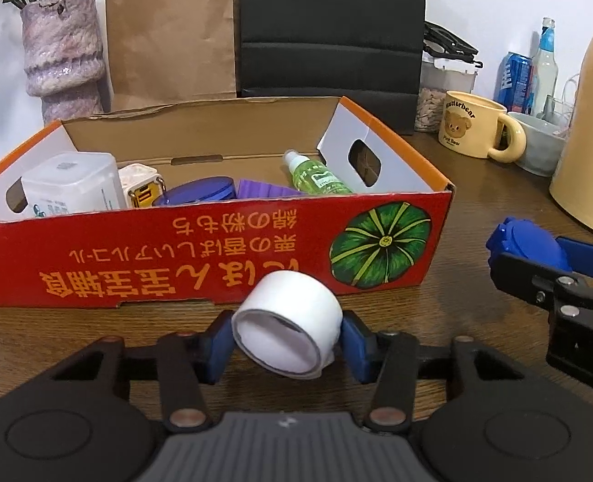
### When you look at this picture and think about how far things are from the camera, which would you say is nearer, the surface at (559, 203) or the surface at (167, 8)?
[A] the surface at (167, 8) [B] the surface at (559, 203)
[B] the surface at (559, 203)

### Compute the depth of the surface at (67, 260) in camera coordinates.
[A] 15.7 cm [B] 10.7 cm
[A] 15.7 cm

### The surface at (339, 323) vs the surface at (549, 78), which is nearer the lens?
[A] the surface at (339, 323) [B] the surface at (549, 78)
[A] the surface at (339, 323)

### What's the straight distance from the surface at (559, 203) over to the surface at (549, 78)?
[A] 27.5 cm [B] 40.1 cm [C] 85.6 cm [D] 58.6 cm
[B] 40.1 cm

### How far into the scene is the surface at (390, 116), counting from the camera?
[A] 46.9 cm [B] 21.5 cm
[A] 46.9 cm

